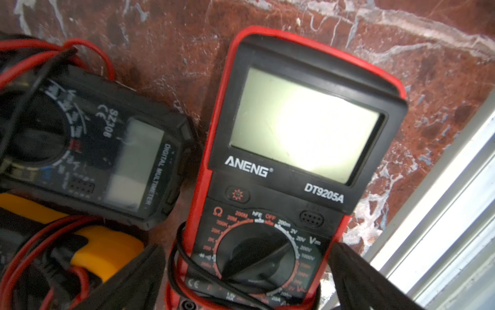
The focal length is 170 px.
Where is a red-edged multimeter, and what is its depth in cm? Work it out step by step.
Location: (310, 112)
Edge pixels: (209, 129), (356, 203)
Apparent span = sqrt((356 - 209)**2 + (203 - 129)**2) = 165 px
Actual span ~ 8.1 cm
Depth = focal length * actual span / apparent span = 170 * 8.1 / 165 = 8.3 cm
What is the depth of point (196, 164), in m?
0.122
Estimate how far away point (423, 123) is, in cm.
10.7
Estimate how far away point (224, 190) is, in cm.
8.9
